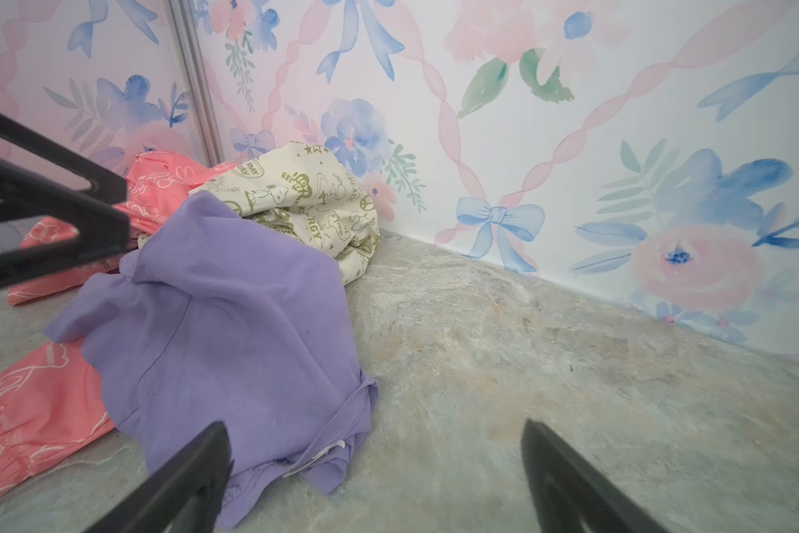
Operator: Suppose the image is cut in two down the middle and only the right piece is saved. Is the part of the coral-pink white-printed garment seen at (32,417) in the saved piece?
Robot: no
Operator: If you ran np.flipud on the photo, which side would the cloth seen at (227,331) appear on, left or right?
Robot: left
